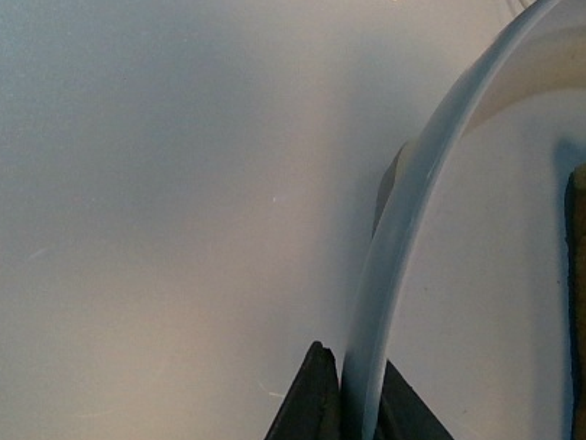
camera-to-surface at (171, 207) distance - 0.399m.
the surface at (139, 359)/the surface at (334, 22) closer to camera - The surface at (139, 359).
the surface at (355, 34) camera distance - 0.518m.
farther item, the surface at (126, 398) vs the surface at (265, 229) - The surface at (265, 229).
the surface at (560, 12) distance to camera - 0.121m.
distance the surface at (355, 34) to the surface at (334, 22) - 0.022m.
